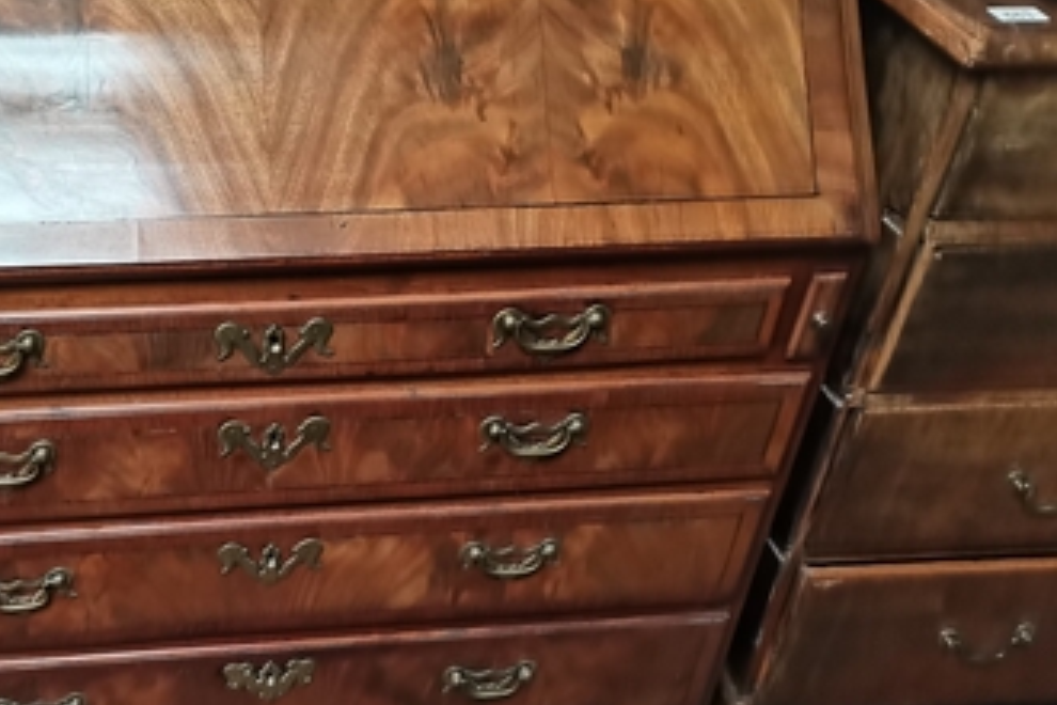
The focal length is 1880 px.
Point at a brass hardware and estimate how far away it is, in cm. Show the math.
Location: (549, 322)
Edges: (491, 334), (610, 325)
Size in pixels = √((610 − 491)² + (334 − 325)²) = 119 px
Actual size ≈ 9.0 cm
Depth = focal length × actual size / size in pixels = 1880 × 9.0 / 119 = 142.2 cm
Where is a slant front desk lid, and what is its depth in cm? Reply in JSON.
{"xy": [222, 36], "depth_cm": 138.0}
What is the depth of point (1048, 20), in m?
1.41
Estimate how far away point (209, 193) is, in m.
1.36
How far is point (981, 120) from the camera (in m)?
1.44
